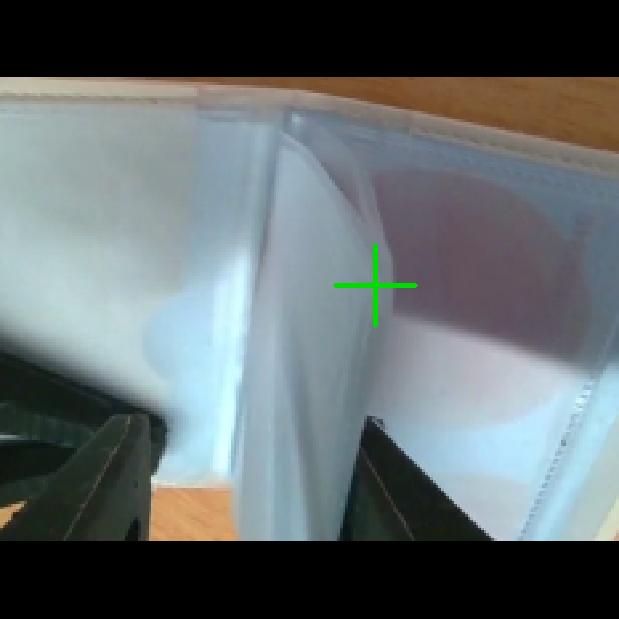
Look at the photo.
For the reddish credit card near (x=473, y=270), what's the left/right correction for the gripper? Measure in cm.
5 cm right
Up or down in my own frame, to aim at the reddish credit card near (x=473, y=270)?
up
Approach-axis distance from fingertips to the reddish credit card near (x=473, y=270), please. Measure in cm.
~3 cm
